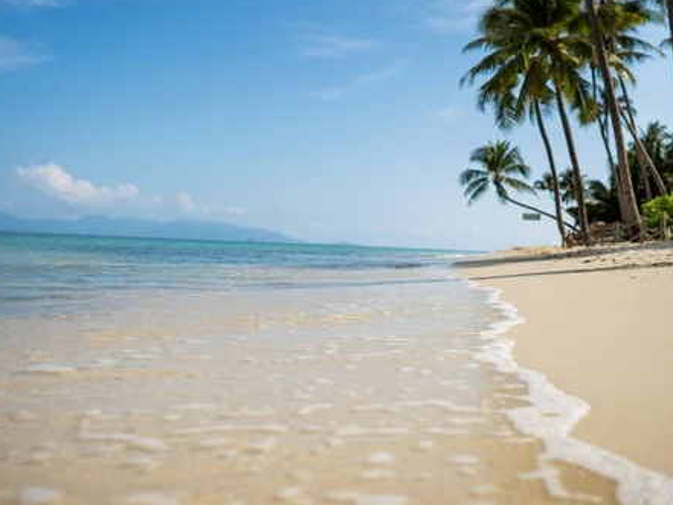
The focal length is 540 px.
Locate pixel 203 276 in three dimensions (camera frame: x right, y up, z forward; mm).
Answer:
(-3350, -627, 13546)

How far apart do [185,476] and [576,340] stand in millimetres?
3255

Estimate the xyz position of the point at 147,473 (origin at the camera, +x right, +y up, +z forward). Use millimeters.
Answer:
(-656, -768, 1849)

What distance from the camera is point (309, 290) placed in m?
9.95

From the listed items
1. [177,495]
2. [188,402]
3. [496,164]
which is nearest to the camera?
[177,495]

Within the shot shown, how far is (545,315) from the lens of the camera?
5691 mm

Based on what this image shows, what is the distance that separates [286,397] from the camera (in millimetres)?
2734

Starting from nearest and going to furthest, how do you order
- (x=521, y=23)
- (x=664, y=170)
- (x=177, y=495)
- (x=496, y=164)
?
(x=177, y=495), (x=521, y=23), (x=664, y=170), (x=496, y=164)

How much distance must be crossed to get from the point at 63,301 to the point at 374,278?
8.71m

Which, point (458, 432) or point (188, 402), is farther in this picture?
point (188, 402)

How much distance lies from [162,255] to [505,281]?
76.2 feet

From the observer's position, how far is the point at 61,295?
26.0ft

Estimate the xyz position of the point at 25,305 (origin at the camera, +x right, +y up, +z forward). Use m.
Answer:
(-3.82, -0.66, 6.60)

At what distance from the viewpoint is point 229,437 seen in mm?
2184

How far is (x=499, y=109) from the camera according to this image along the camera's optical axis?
88.2 ft

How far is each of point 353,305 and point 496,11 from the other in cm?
2174

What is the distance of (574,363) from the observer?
3344 mm

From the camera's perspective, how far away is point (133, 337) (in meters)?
4.48

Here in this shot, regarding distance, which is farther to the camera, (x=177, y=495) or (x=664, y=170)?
(x=664, y=170)

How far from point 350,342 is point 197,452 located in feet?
7.63

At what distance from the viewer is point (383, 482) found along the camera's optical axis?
1752 mm

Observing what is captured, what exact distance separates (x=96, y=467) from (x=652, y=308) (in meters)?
5.44

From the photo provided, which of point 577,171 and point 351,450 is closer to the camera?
point 351,450
